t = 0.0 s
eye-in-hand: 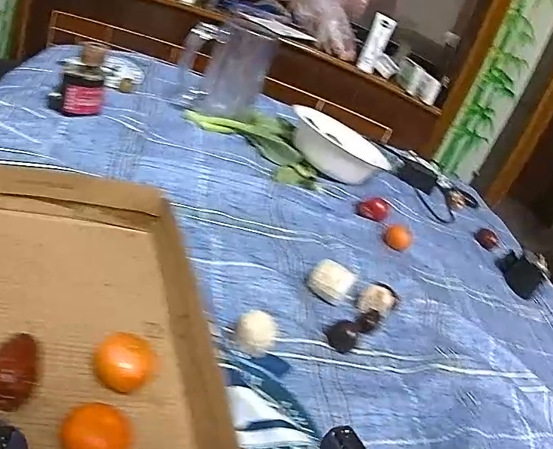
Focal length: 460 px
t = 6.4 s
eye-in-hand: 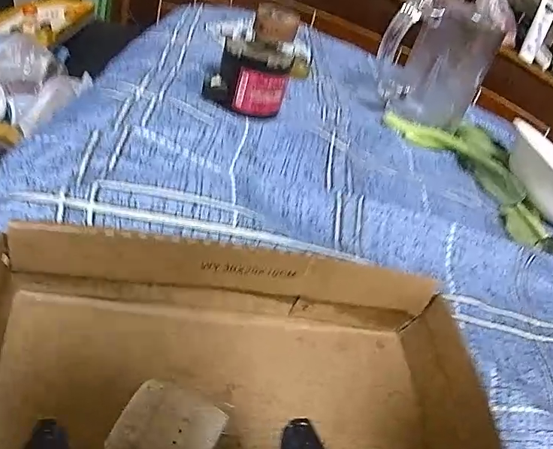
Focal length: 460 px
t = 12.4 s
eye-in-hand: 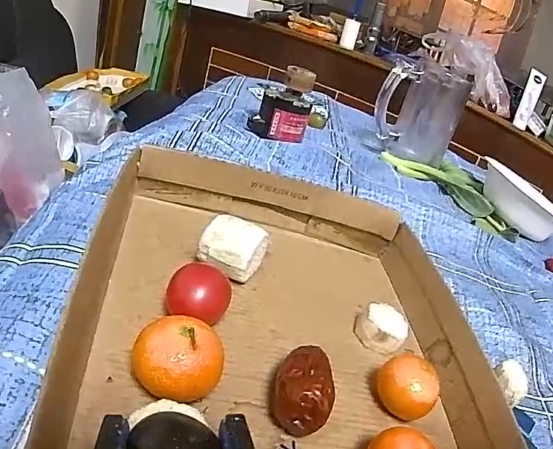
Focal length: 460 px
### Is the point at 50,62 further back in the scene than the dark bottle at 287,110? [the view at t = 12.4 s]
Yes.

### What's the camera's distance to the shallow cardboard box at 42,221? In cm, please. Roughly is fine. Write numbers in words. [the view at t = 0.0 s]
Thirty-two centimetres.

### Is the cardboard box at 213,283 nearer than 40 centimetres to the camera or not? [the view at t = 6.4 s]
Yes.

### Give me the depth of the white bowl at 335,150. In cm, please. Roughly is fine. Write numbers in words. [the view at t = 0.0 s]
Fifty-nine centimetres.

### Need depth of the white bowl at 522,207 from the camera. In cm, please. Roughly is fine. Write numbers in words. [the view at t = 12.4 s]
Fifty-three centimetres.

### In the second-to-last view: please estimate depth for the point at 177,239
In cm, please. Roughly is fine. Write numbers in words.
Eighteen centimetres.

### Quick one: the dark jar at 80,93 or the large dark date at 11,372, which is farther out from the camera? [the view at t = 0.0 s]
The dark jar.

